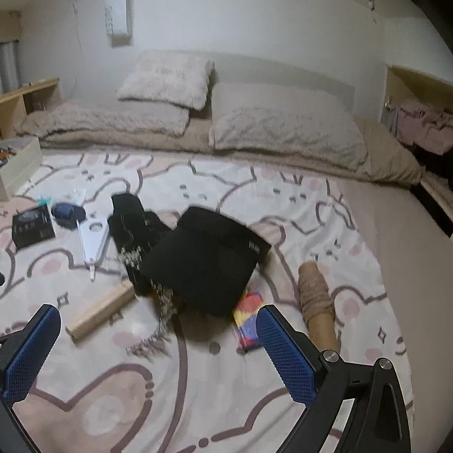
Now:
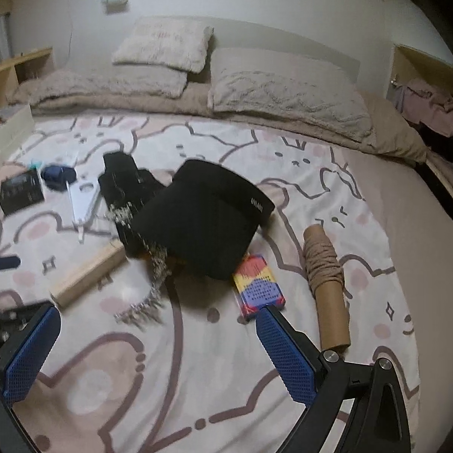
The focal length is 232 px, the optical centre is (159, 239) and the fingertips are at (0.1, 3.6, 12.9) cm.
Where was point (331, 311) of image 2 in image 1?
[322, 341]
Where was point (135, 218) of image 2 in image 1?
[144, 261]
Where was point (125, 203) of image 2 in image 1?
[134, 246]
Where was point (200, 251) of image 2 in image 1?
[203, 293]
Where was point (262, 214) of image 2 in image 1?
[259, 255]
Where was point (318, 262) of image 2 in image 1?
[311, 296]
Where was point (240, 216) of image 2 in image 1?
[238, 259]
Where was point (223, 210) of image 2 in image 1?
[223, 255]
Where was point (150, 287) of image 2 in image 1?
[157, 323]
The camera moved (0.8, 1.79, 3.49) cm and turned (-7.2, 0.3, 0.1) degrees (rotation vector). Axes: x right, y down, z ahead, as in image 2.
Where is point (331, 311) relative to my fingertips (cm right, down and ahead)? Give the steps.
In image 1: (322, 341)
Lens distortion: too large to triangulate
Depth ~ 22.8 cm
Right of the camera ~ 22.2 cm
Down from the camera ~ 9.4 cm
Offset = (right, down, depth) - fingertips = (22.2, 9.4, 22.8) - (0.1, 3.6, 12.9) = (22.1, 5.8, 9.9) cm
Between the fingers? no
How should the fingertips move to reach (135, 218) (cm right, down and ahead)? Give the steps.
In image 1: (144, 261)
Lens distortion: small
Without the rotation = (144, 261) rotated by (7.2, -0.3, -0.1) degrees = (143, 232)
Disparity in y = 232 - 218 = 14 px
Pixels from centre = 232 - 239 = -7 px
Depth = (focal length * move down - pixels from centre * move ahead) / disparity = (232 * 1.79 - (-7) * 3.49) / 14 = (415.28 - (-24.43)) / 14 = 439.71 / 14 = 31.4 cm
Right of the camera = (x - centre x) * depth / focal length = (135 - 159) * 31.4 / 232 = -3.2 cm
Down from the camera = (y - centre y) * depth / focal length = (218 - 239) * 31.4 / 232 = -2.8 cm
Offset = (right, down, depth) - fingertips = (-3.2, -2.8, 31.4) - (0.1, 3.6, 12.9) = (-3.3, -6.4, 18.5) cm
Between the fingers? no
